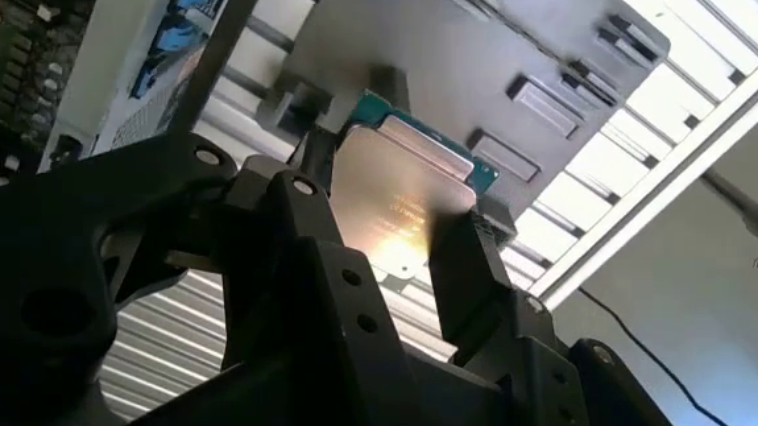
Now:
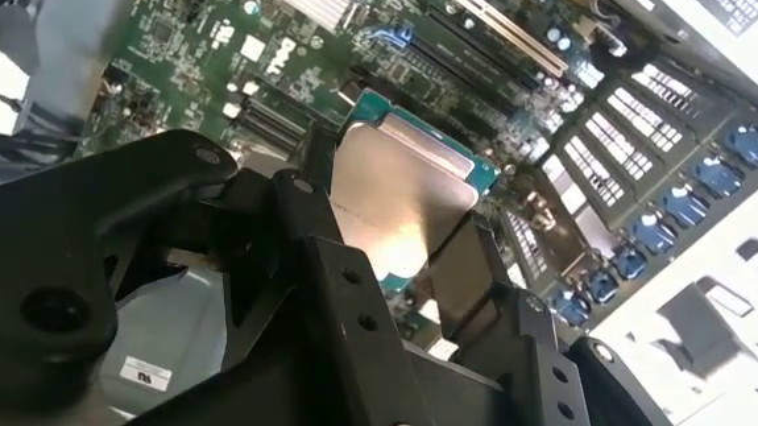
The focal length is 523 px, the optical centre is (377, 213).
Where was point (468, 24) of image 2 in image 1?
out of view
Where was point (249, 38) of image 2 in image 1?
out of view
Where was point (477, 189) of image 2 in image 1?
moved
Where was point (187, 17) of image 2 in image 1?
out of view
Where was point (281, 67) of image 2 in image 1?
out of view
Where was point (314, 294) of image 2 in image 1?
on the gripper
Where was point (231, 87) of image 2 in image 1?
out of view
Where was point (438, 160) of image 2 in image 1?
moved
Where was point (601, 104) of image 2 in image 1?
out of view
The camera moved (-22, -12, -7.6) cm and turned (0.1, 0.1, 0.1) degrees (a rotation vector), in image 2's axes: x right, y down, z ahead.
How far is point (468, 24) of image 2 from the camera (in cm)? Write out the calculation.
Same point in image 1: out of view, so can't triangulate
Depth by eye ~ 32.3 cm
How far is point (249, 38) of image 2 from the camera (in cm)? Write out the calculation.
Same point in image 1: out of view, so can't triangulate
Depth by eye ~ 33.7 cm
